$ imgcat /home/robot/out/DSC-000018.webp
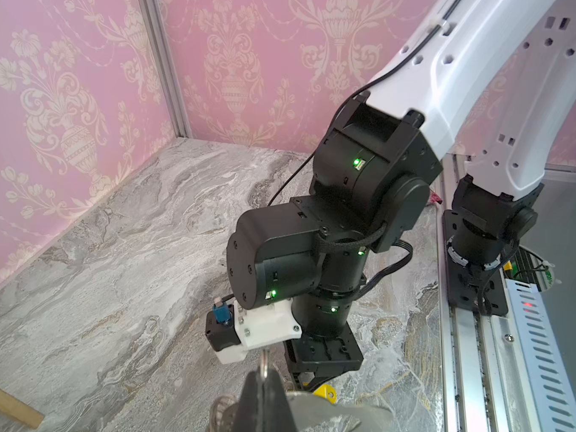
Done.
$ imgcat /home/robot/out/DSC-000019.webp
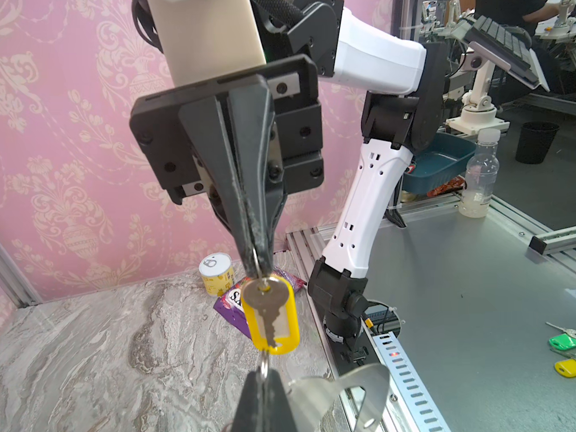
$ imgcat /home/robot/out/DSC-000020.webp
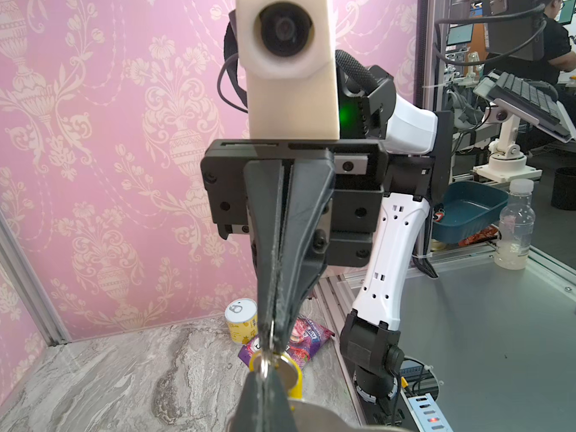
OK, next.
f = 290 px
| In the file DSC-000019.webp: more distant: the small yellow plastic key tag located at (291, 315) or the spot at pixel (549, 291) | the spot at pixel (549, 291) |
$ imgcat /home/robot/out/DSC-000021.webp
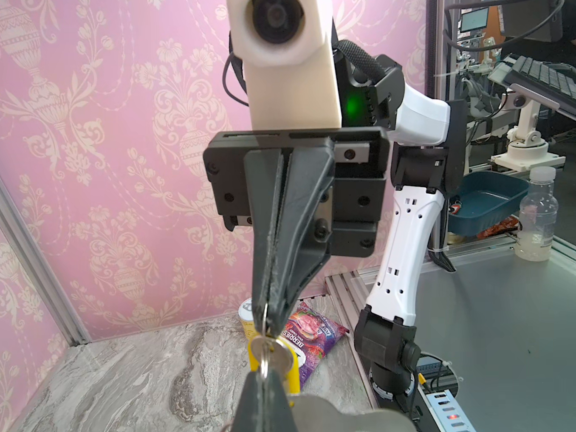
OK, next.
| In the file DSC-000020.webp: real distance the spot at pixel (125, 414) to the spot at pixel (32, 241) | 456 mm |
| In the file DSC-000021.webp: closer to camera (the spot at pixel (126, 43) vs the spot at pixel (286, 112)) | the spot at pixel (286, 112) |
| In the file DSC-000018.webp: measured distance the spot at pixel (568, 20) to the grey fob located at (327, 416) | 421 mm |
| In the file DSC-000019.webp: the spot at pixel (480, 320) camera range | 542 mm |
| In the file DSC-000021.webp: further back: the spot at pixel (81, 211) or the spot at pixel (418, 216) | the spot at pixel (81, 211) |
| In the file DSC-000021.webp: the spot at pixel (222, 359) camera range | 609 mm |
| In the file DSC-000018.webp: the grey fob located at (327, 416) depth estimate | 329 mm |
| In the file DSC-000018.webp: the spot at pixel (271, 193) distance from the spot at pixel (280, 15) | 375 mm |
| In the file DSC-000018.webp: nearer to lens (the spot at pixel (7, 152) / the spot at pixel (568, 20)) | the spot at pixel (568, 20) |
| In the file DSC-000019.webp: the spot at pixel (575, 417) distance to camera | 412 mm |
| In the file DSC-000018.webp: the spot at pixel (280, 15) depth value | 653 mm |
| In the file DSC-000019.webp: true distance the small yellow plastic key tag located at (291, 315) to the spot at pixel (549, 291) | 683 mm |
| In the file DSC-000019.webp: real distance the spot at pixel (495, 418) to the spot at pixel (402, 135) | 387 mm |
